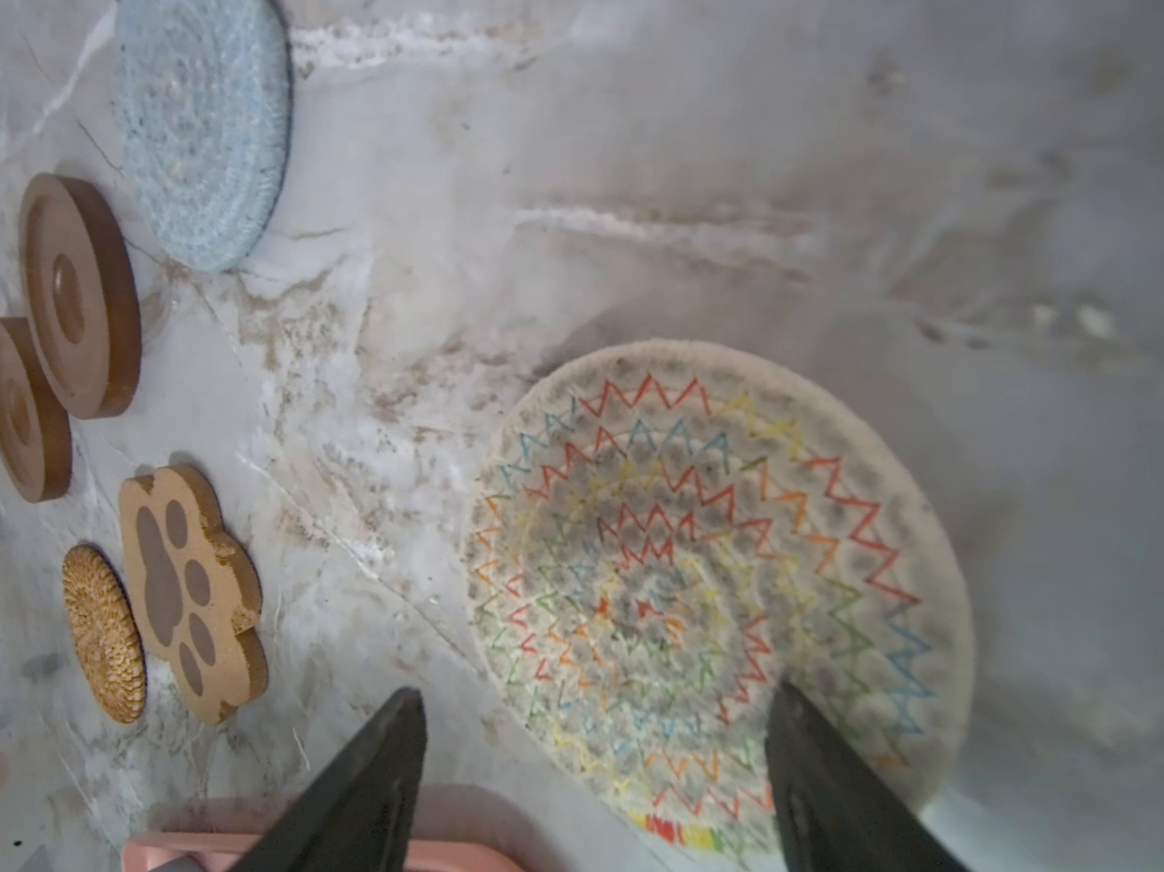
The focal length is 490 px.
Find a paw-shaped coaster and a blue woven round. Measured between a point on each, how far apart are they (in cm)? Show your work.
Paw-shaped coaster: at (195, 593), depth ~ 21.9 cm
Blue woven round: at (200, 59), depth ~ 15.9 cm
Gap across the image ~ 18.6 cm
Depth gap = 21.9 - 15.9 = 6.0 cm
Total distance = sqrt(gap across the image**2 + depth gap**2) = sqrt(18.6**2 + 6.0**2) = 19.5 cm
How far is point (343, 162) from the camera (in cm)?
14.2
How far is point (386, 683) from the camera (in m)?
0.167
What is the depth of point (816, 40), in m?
0.082
